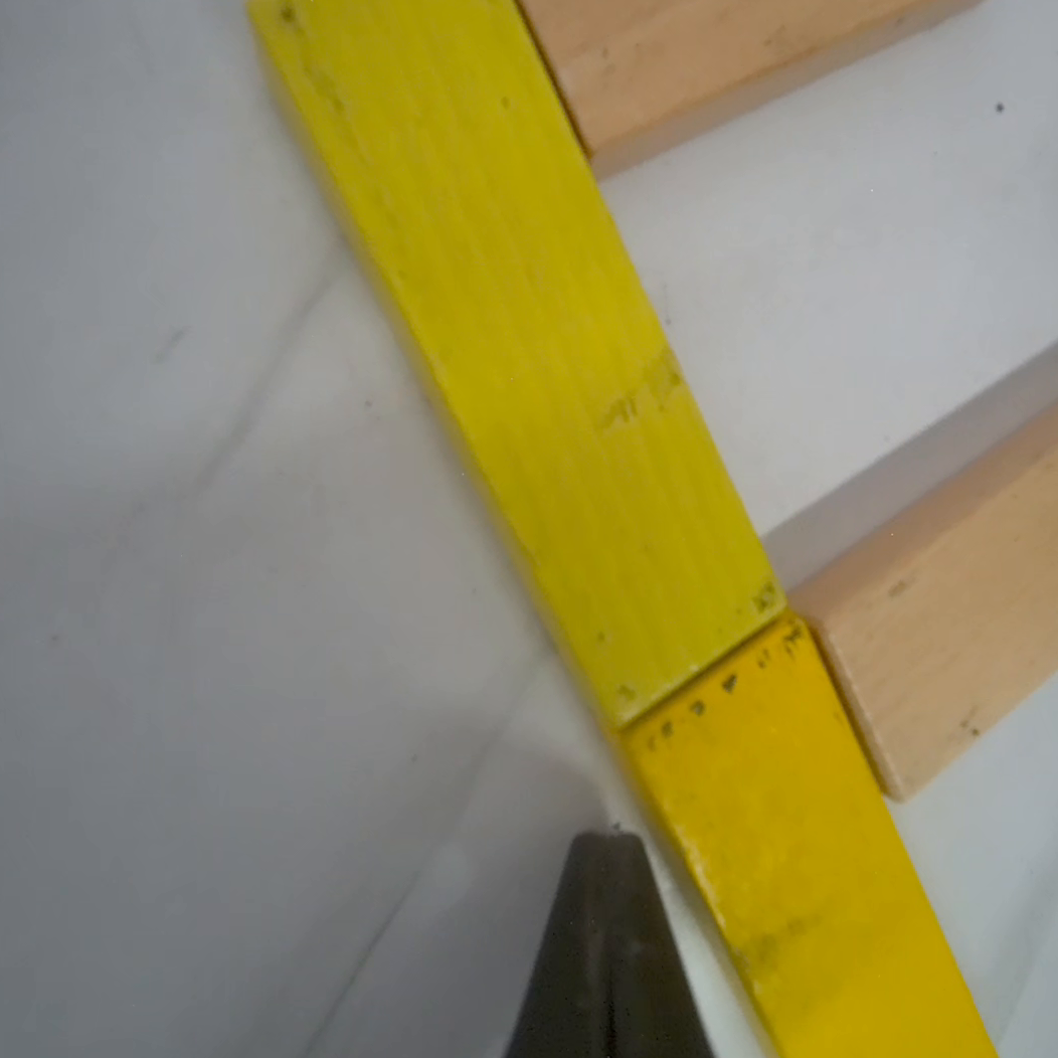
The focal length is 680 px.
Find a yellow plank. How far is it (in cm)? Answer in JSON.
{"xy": [404, 62], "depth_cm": 7.4}
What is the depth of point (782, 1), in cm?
9.0
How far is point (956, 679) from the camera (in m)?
0.10
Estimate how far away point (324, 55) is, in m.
0.07
